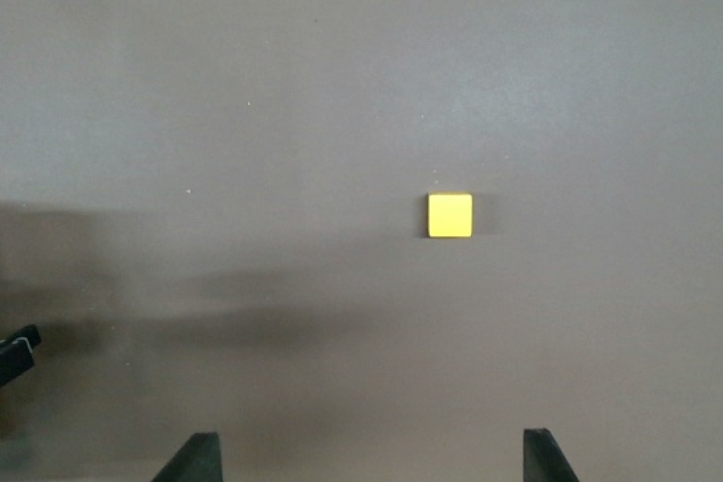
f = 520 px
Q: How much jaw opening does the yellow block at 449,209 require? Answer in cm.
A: About 5.1 centimeters.
